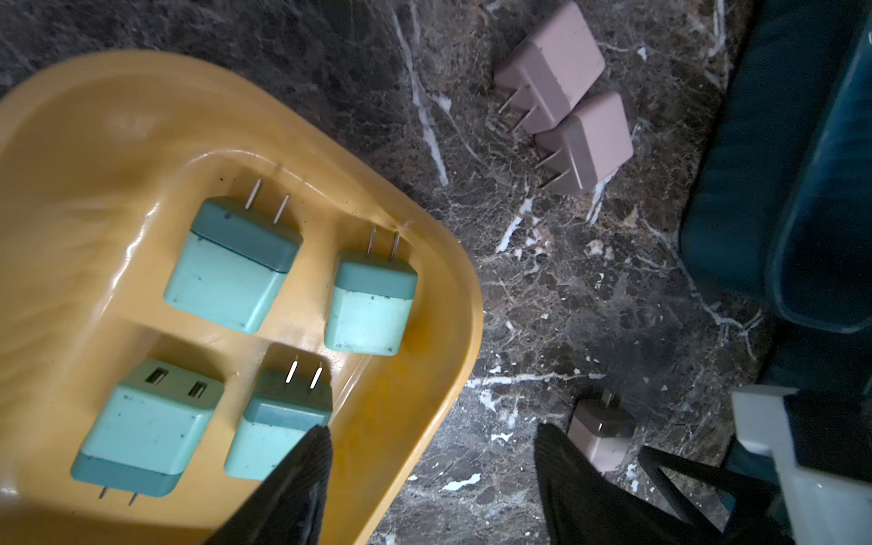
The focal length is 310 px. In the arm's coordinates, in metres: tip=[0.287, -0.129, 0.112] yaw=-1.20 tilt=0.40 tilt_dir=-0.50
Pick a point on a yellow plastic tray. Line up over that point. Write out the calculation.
Yellow plastic tray: at (134, 133)
Where the gripper would land: (389, 341)
Gap right in the image ≈ -0.090 m
Gap up in the image ≈ 0.091 m
Image right, in the arm's axes = (cos(yaw), sin(yaw)) = (cos(-1.20), sin(-1.20)) = (0.362, -0.932)
Image up, in the arm's axes = (-sin(yaw), cos(yaw)) = (0.932, 0.362)
Move = gap right × image right + gap up × image up = -0.090 × (0.362, -0.932) + 0.091 × (0.932, 0.362) = (0.052, 0.117) m
New position = tip + move = (0.287, -0.129) + (0.052, 0.117) = (0.339, -0.012) m
Distance to move = √(0.052² + 0.117²) = 0.128 m
Lined up to begin with (within 0.02 m)? 0.128 ≥ 0.02, so no
